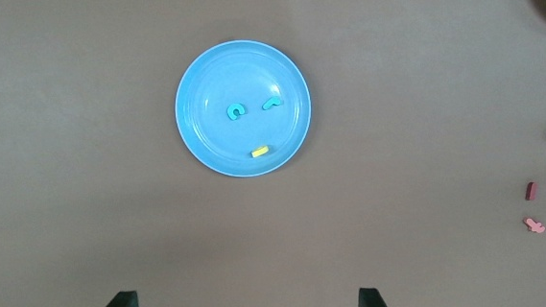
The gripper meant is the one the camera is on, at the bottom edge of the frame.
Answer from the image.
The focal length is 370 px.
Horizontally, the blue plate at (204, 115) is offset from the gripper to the left.
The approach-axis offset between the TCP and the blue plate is 40.2 cm.
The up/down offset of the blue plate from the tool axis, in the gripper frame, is 9.0 cm up.
